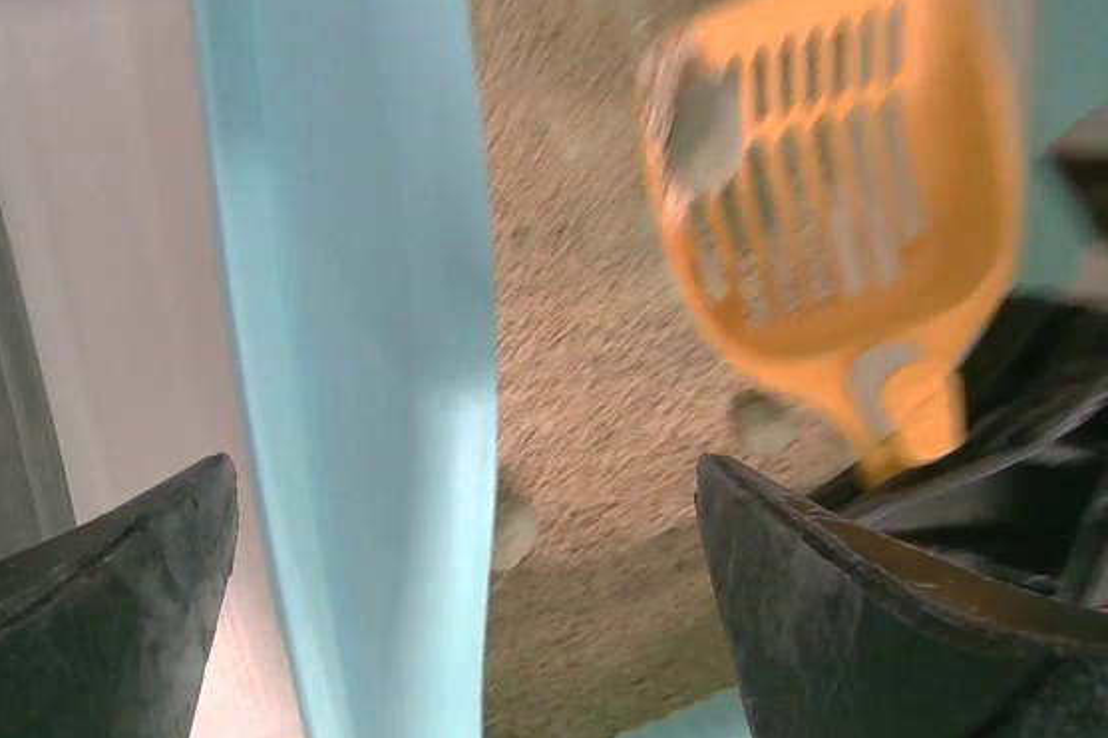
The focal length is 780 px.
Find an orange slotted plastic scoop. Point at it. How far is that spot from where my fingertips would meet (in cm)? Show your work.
Where the fingertips would meet: at (465, 474), depth ~ 14.9 cm
Orange slotted plastic scoop: at (850, 265), depth ~ 23.6 cm
Ahead = object depth - fingertip depth = 23.6 - 14.9 = 8.7 cm
Right of the fingertips ~ 11.6 cm
Down from the fingertips ~ -5.3 cm
Total distance = sqrt(ahead**2 + right**2 + down**2) = sqrt(8.7**2 + 11.6**2 + (-5.3)**2) = 15.4 cm
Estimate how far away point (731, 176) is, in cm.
22.8
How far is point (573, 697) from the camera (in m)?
0.372
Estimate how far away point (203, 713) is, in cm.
31.0
